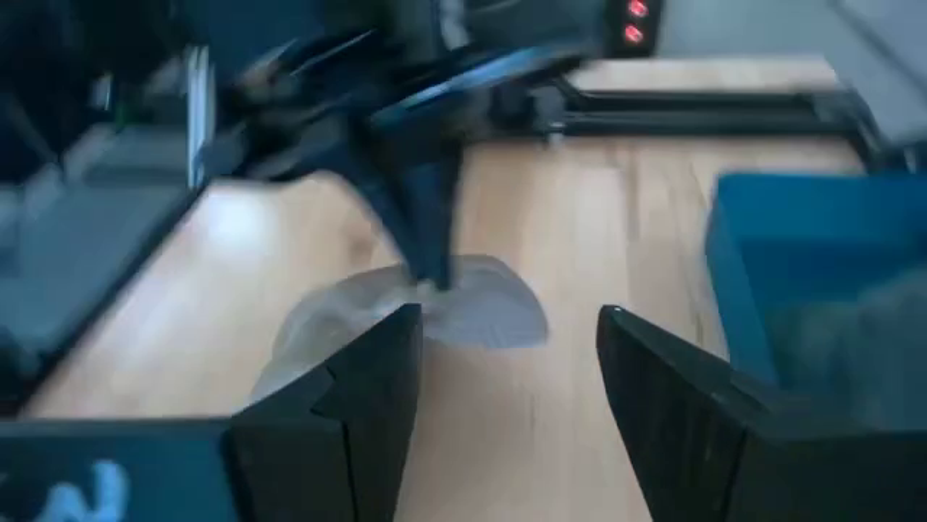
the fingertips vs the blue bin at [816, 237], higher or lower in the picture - lower
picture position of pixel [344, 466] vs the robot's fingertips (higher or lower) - lower
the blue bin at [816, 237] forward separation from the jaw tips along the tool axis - 11.5 in
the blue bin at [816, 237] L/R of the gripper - right
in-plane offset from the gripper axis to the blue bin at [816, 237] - 11.7 in right, then 2.6 in down
